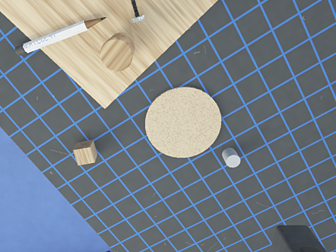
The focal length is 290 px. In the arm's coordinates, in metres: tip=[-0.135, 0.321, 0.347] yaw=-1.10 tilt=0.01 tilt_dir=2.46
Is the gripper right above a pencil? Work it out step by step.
Pencil: pixel (56, 36)
Spot straight below the gripper: (135, 66)
Offset right in the picture: about -0.086 m
Offset up in the picture: about 0.035 m
Picture right, in the arm's axes = (cos(yaw), sin(yaw)) = (cos(-1.10), sin(-1.10)) = (0.454, -0.891)
Picture up, in the arm's axes = (-sin(yaw), cos(yaw)) = (0.891, 0.454)
Move = offset right * picture right + offset up * picture up = -0.086 * (0.454, -0.891) + 0.035 * (0.891, 0.454) = (-0.008, 0.093) m
Target = tip + move = (-0.135, 0.321) + (-0.008, 0.093) = (-0.143, 0.414) m
Distance to move = sqrt((-0.008)^2 + 0.093^2) = 0.093 m
Lined up (within 0.02 m)? 0.093 >= 0.02, so no
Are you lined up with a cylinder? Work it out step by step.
Cylinder: pixel (117, 52)
Spot straight below the gripper: (135, 66)
Offset right in the picture: about -0.014 m
Offset up in the picture: about 0.026 m
Picture right, in the arm's axes = (cos(yaw), sin(yaw)) = (cos(-1.10), sin(-1.10)) = (0.454, -0.891)
Picture up, in the arm's axes = (-sin(yaw), cos(yaw)) = (0.891, 0.454)
Move = offset right * picture right + offset up * picture up = -0.014 * (0.454, -0.891) + 0.026 * (0.891, 0.454) = (0.017, 0.024) m
Target = tip + move = (-0.135, 0.321) + (0.017, 0.024) = (-0.118, 0.345) m
Distance to move = sqrt(0.017^2 + 0.024^2) = 0.029 m
Lined up (within 0.02 m)? 0.029 >= 0.02, so no
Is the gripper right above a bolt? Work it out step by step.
Bolt: pixel (135, 8)
Spot straight below the gripper: (135, 66)
Offset right in the picture: about 0.001 m
Offset up in the picture: about 0.063 m
Picture right, in the arm's axes = (cos(yaw), sin(yaw)) = (cos(-1.10), sin(-1.10)) = (0.454, -0.891)
Picture up, in the arm's axes = (-sin(yaw), cos(yaw)) = (0.891, 0.454)
Move = offset right * picture right + offset up * picture up = 0.001 * (0.454, -0.891) + 0.063 * (0.891, 0.454) = (0.057, 0.028) m
Target = tip + move = (-0.135, 0.321) + (0.057, 0.028) = (-0.078, 0.349) m
Distance to move = sqrt(0.057^2 + 0.028^2) = 0.064 m
Lined up (within 0.02 m)? 0.064 >= 0.02, so no
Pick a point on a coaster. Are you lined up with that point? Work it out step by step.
Coaster: pixel (182, 122)
Spot straight below the gripper: (135, 66)
Offset right in the picture: about 0.059 m
Offset up in the picture: about -0.067 m
Picture right, in the arm's axes = (cos(yaw), sin(yaw)) = (cos(-1.10), sin(-1.10)) = (0.454, -0.891)
Picture up, in the arm's axes = (-sin(yaw), cos(yaw)) = (0.891, 0.454)
Move = offset right * picture right + offset up * picture up = 0.059 * (0.454, -0.891) + (-0.067) * (0.891, 0.454) = (-0.033, -0.083) m
Target = tip + move = (-0.135, 0.321) + (-0.033, -0.083) = (-0.168, 0.238) m
Distance to move = sqrt((-0.033)^2 + (-0.083)^2) = 0.089 m
Lined up (within 0.02 m)? 0.089 >= 0.02, so no
